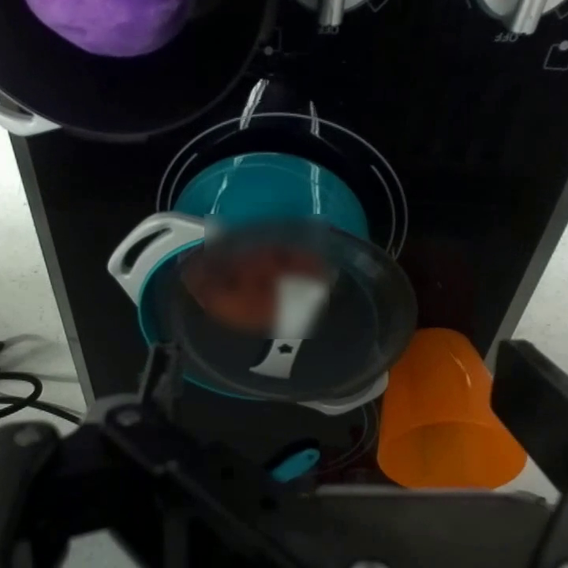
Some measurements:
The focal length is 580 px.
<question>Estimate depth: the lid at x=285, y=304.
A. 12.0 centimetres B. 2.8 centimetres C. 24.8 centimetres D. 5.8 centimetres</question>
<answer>C. 24.8 centimetres</answer>
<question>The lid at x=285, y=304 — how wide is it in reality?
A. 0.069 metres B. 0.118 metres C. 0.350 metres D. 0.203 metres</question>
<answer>B. 0.118 metres</answer>
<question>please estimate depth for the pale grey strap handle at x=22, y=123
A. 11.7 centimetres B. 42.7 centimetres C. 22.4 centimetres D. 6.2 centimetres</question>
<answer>C. 22.4 centimetres</answer>
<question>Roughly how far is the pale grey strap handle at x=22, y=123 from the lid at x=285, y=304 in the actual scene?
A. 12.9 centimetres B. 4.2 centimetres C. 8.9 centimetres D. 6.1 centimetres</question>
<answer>A. 12.9 centimetres</answer>
